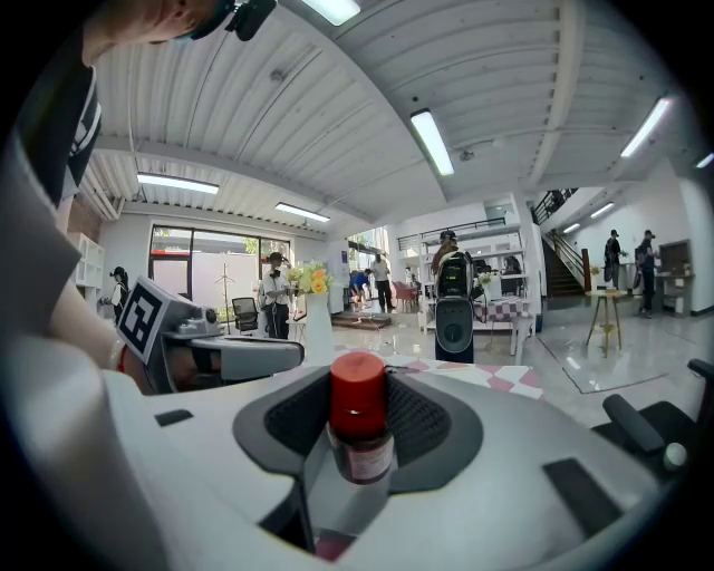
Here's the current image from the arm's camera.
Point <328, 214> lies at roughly 4.14 m from the camera.
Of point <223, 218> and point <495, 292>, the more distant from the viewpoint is point <223, 218>.
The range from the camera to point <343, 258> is 5.74 m.
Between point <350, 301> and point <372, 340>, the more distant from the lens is point <350, 301>.
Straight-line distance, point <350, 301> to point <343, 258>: 1.52 m.
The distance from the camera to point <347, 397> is 0.08 m.
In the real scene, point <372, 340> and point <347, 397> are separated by 3.28 m, point to point.
